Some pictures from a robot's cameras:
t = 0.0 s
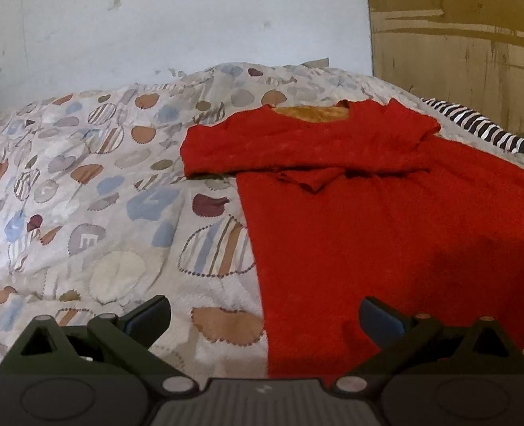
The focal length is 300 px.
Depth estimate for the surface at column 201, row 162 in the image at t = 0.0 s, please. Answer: 387 mm
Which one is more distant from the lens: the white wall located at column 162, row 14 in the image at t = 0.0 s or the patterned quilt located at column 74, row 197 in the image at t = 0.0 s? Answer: the white wall
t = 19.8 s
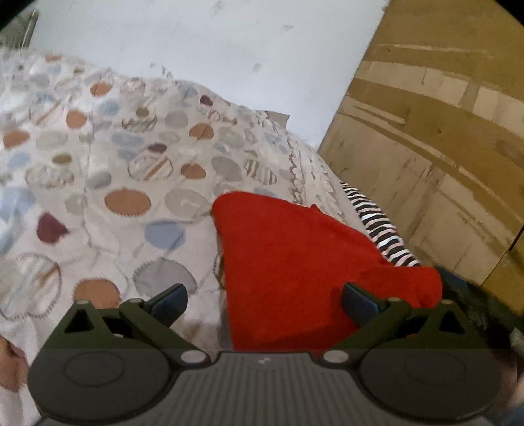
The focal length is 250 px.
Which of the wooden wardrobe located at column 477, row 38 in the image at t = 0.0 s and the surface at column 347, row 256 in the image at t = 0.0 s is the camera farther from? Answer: the wooden wardrobe located at column 477, row 38 in the image at t = 0.0 s
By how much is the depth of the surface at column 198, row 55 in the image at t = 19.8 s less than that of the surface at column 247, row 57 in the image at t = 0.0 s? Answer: 313 mm
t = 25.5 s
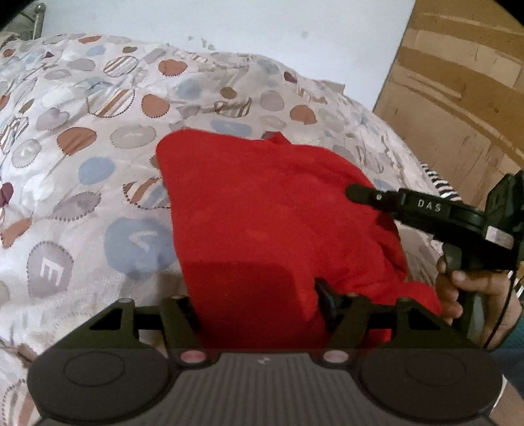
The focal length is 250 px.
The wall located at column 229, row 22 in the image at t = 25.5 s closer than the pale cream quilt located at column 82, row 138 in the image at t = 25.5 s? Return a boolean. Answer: false
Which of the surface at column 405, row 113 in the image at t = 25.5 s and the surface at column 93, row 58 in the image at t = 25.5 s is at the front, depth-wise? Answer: the surface at column 93, row 58 in the image at t = 25.5 s
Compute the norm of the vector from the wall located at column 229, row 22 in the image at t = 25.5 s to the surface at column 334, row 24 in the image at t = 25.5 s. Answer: 598 mm
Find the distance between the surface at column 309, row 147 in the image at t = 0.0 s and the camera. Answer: 359 mm
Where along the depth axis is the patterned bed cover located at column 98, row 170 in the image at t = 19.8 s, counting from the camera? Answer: 304 mm
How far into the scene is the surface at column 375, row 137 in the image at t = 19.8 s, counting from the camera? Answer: 1108 mm
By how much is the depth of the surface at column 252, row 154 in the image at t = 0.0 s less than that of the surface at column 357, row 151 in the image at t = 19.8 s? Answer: 861 mm
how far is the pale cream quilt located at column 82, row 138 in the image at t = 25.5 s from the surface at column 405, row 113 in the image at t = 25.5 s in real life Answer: 1458 mm
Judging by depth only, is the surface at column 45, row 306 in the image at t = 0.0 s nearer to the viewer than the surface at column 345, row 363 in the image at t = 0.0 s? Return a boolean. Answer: false
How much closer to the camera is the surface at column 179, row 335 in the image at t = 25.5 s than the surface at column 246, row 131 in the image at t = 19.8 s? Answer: 544 mm
